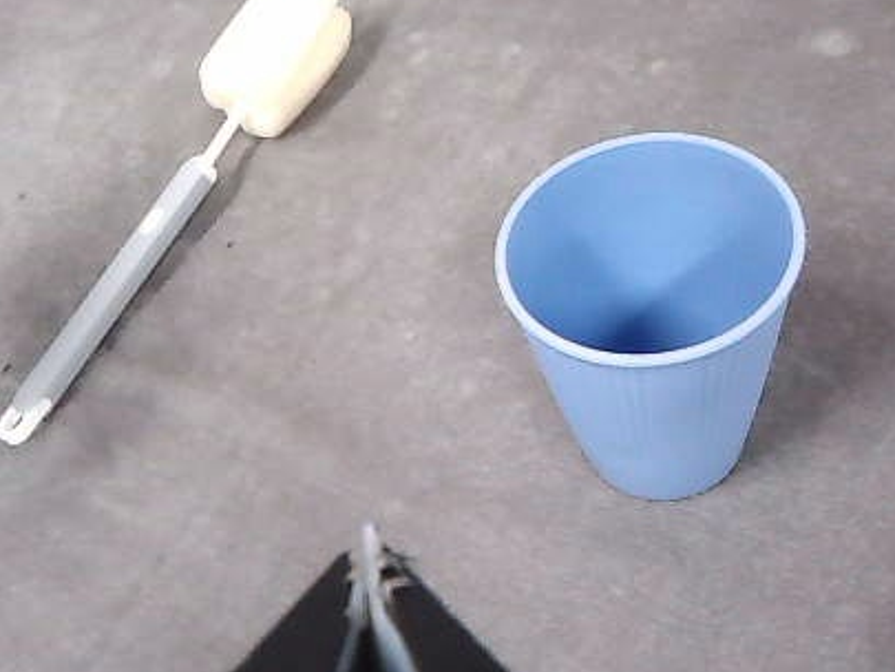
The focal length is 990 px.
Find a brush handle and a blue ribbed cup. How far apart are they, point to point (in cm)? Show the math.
Brush handle: pixel (182, 195), depth ≈ 49.6 cm
Blue ribbed cup: pixel (648, 257), depth ≈ 32.5 cm
Gap across the image ≈ 19.1 cm
Depth gap = 49.6 - 32.5 = 17.1 cm
Distance = √(gap across the image² + depth gap²) = √(19.1² + 17.1²) = 25.6 cm
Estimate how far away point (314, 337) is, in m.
0.438
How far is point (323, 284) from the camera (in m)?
0.452
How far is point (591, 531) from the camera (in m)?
0.352
